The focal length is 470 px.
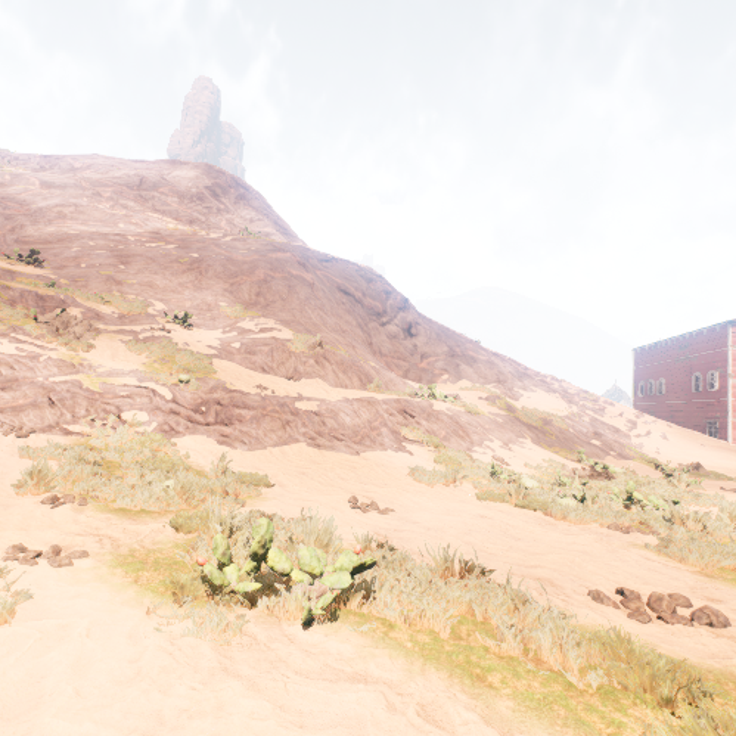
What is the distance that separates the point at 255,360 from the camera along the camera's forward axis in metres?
13.1

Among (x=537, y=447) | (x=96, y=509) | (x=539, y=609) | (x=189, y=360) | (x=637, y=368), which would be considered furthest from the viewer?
(x=637, y=368)

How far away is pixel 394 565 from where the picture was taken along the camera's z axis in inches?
147

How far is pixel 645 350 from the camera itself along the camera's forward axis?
52752mm

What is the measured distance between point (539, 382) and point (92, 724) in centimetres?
3060

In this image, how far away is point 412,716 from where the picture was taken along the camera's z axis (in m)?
2.11

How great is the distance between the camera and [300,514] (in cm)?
553

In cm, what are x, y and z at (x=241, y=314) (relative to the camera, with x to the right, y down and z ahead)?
(-448, -187, 1614)

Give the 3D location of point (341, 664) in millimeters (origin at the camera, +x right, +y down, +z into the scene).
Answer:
(-145, 1494, 2438)

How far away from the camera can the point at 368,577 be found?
3453 millimetres

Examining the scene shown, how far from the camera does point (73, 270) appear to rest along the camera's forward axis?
1577 cm

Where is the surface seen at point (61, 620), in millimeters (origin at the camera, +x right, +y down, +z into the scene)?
(-1625, 1329, 2419)

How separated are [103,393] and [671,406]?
51.0 m

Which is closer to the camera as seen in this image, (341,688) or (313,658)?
(341,688)

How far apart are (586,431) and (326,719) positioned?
73.4 ft

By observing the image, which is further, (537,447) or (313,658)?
(537,447)

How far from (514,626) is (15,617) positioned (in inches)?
112

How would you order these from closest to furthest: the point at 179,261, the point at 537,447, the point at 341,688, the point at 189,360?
the point at 341,688 < the point at 189,360 < the point at 537,447 < the point at 179,261

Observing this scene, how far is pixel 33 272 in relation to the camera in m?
14.4

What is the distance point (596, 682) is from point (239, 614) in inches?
76.5

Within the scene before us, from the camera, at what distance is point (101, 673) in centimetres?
204

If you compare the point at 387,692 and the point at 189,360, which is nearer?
the point at 387,692

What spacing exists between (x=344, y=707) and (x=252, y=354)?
38.5ft
